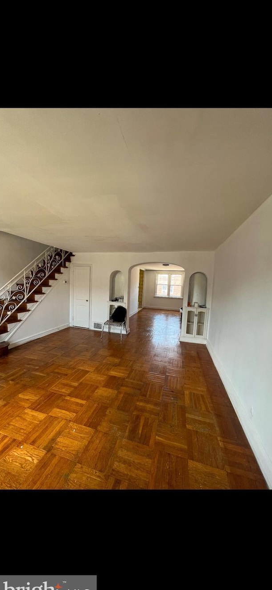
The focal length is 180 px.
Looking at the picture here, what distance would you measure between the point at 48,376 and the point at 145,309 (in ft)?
20.8

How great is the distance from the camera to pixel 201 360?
3.39 meters

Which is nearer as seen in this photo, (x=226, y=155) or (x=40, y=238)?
(x=226, y=155)

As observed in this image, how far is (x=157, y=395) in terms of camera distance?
7.50 ft

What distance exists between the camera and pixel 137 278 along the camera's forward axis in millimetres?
7105

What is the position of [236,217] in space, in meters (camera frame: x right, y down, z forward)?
(1.22, -0.93, 2.13)

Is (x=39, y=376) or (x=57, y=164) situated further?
(x=39, y=376)

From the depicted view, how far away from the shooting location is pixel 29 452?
146cm

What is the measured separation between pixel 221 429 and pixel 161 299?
24.0 feet

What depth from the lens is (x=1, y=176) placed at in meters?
1.57

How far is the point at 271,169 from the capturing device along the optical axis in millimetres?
1268

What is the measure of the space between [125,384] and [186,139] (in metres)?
2.66

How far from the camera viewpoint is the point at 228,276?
2854 mm

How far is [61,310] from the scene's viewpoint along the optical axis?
5048 mm

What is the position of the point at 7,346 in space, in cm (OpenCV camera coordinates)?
(-249, 101, 344)

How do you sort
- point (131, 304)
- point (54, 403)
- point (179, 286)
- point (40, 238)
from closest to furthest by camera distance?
point (54, 403)
point (40, 238)
point (131, 304)
point (179, 286)

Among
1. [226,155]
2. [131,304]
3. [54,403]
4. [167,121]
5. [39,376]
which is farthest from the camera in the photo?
[131,304]

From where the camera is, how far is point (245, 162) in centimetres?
120

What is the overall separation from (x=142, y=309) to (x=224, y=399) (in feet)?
21.1

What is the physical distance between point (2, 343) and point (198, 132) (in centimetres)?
425

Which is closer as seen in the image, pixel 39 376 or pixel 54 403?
pixel 54 403

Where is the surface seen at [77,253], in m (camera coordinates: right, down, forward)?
(-1.71, -1.20, 5.23)

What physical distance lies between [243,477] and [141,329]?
4179 mm
